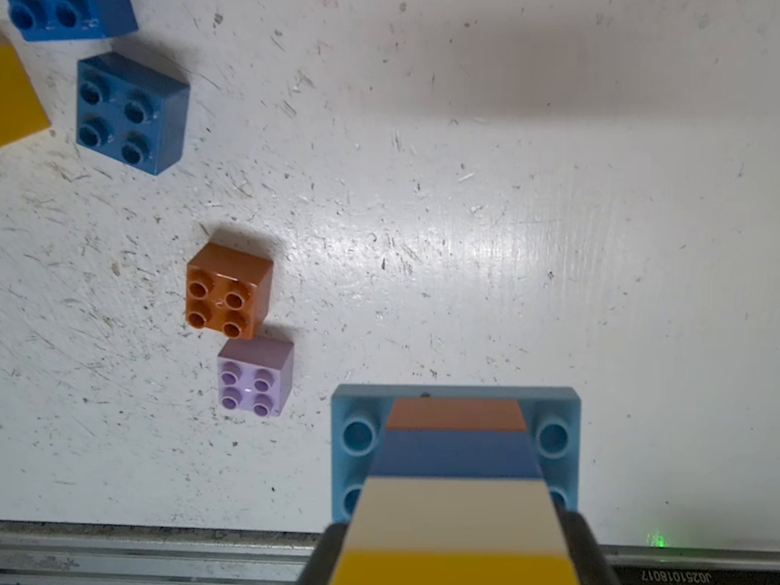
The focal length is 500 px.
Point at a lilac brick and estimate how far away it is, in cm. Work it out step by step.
Position in the image: (257, 362)
Edges: (219, 377), (292, 377)
Span in the image = 292 - 219 = 73 px
Actual span ~ 3.4 cm
Distance from the camera = focal length * actual span / span in the image = 500 * 3.4 / 73 = 23.3 cm
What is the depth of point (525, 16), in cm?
18.6
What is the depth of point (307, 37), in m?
0.19
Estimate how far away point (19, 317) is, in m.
0.26
